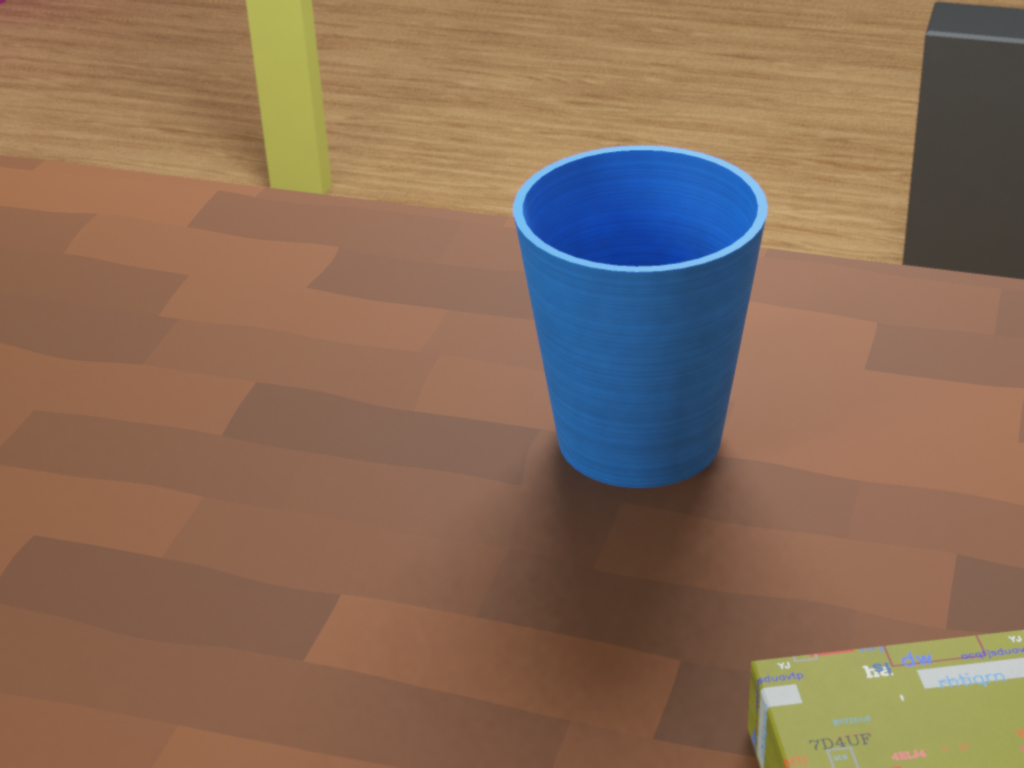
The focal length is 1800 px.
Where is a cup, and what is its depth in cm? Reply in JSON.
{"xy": [640, 325], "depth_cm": 58.0}
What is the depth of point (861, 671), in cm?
51.2
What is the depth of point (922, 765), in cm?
48.3
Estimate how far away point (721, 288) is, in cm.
58.0
